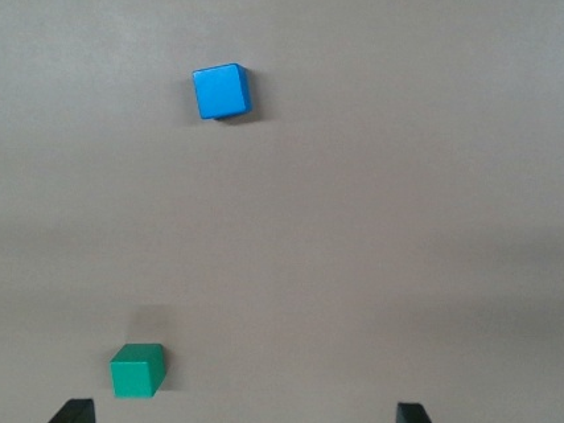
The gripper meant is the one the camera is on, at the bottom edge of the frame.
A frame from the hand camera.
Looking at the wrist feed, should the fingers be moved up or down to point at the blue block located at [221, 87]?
up
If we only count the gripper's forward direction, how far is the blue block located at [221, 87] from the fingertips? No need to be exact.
about 38 centimeters
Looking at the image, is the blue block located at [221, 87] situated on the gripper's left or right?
left
